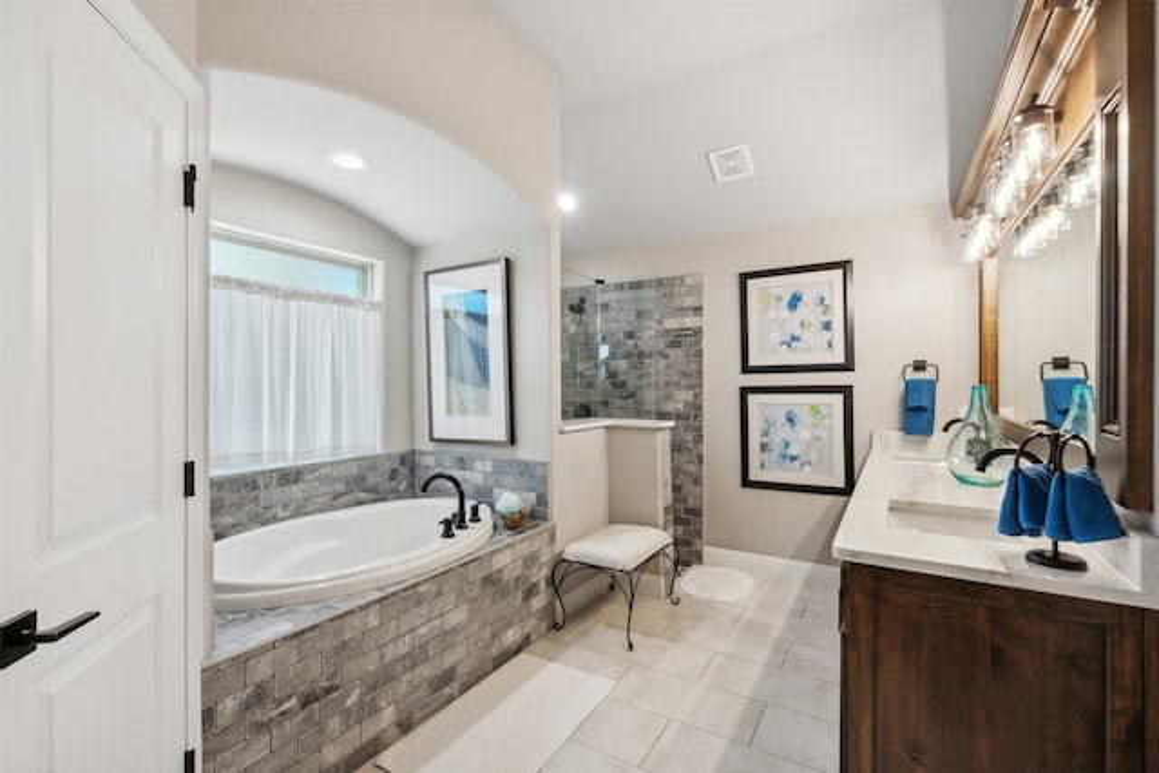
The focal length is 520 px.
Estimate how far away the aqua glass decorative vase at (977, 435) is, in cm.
190.2
